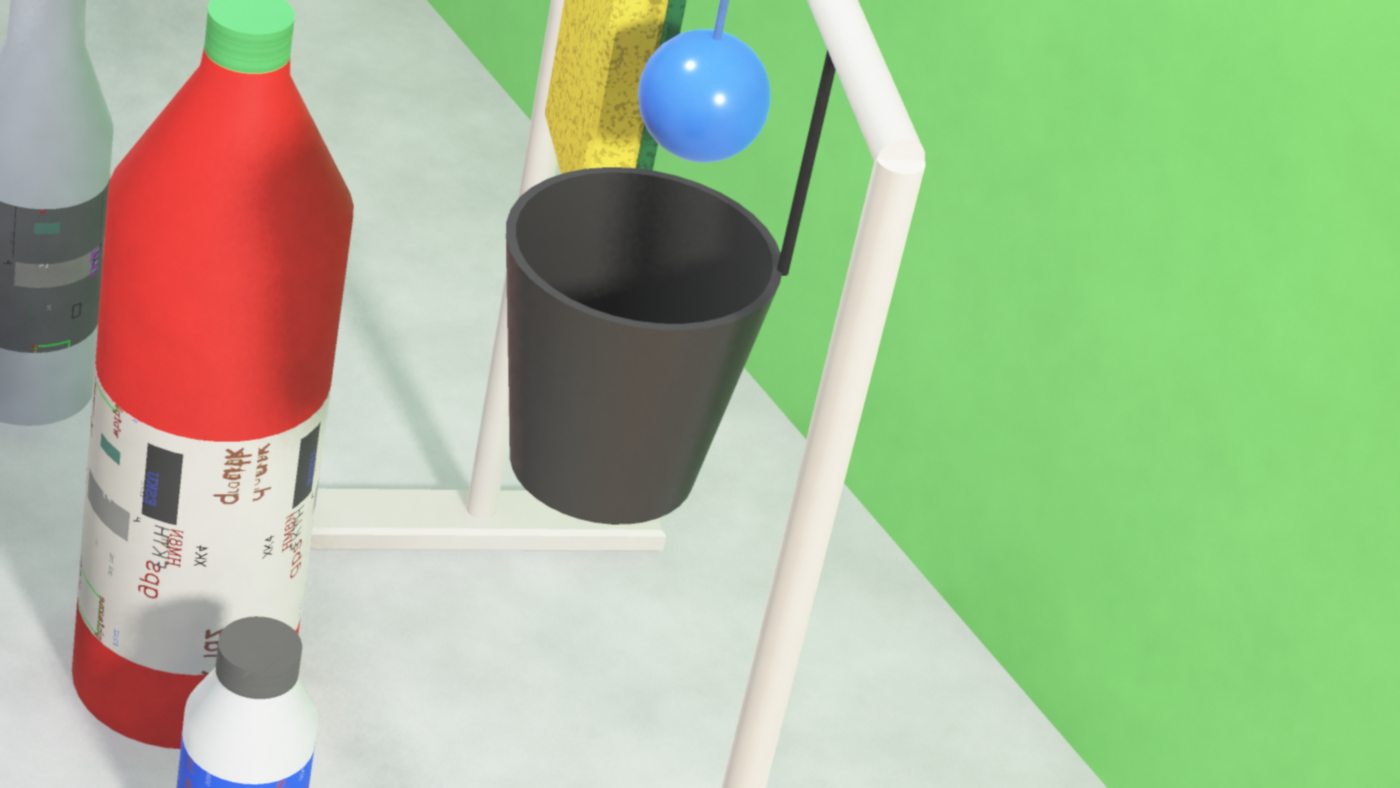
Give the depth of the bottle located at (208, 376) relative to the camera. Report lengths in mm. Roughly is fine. 1156
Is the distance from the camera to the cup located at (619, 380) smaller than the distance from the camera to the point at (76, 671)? Yes.
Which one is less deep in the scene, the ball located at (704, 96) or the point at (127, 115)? ball located at (704, 96)
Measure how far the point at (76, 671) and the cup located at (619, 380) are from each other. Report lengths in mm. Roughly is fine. 425
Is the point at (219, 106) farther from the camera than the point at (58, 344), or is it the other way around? point at (58, 344)
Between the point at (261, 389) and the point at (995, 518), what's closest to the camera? point at (261, 389)
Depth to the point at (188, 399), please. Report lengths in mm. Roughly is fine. 1162
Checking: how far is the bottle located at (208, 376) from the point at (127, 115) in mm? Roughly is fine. 488
